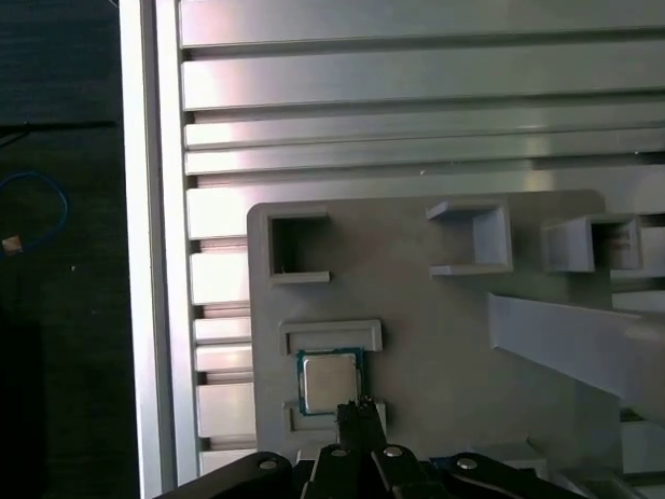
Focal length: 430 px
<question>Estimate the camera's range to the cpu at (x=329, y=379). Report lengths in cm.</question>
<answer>23.7 centimetres, roughly.</answer>
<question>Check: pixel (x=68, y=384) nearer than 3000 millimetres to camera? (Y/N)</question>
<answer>Y.</answer>
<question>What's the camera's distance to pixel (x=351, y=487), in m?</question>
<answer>0.090 metres or so.</answer>
